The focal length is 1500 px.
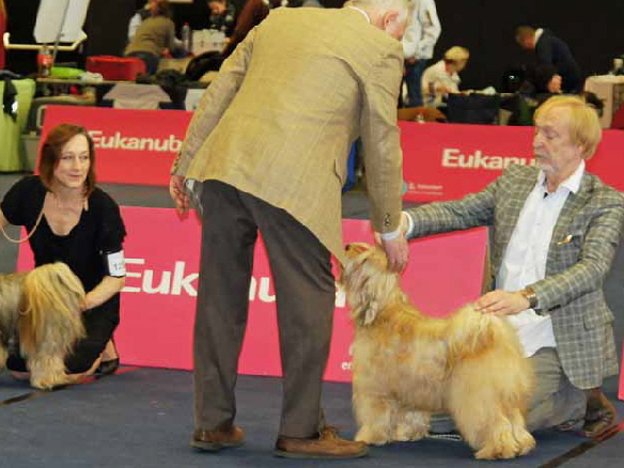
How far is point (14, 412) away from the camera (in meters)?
4.68

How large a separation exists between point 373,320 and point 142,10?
43.6ft

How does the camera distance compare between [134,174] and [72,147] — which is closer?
[72,147]

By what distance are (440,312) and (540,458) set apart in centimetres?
102

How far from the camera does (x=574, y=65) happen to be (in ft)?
46.0

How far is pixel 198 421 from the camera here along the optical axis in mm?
4218

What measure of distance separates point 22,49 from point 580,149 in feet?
51.5

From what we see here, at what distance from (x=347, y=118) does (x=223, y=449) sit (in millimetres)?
1011

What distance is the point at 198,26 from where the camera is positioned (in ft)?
61.5

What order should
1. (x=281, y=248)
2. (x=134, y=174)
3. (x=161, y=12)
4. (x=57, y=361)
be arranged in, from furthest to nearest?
(x=161, y=12), (x=134, y=174), (x=57, y=361), (x=281, y=248)

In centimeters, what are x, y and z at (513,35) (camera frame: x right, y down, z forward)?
(236, -233, 1764)

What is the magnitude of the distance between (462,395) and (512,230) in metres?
0.62

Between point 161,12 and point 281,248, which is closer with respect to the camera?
point 281,248

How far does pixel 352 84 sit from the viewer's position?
4023 mm

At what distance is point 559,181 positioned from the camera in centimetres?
446

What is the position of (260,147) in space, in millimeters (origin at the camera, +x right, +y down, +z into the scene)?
(-138, -230, 4005)

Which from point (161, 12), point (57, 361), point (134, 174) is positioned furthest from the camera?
point (161, 12)

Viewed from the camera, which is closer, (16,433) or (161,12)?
(16,433)

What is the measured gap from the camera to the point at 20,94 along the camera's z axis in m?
12.6

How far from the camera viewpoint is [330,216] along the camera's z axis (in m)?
4.04

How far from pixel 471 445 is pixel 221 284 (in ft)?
2.77

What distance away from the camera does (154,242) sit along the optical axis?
5.62m

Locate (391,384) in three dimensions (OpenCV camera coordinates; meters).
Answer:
(0.23, 0.42, 4.26)
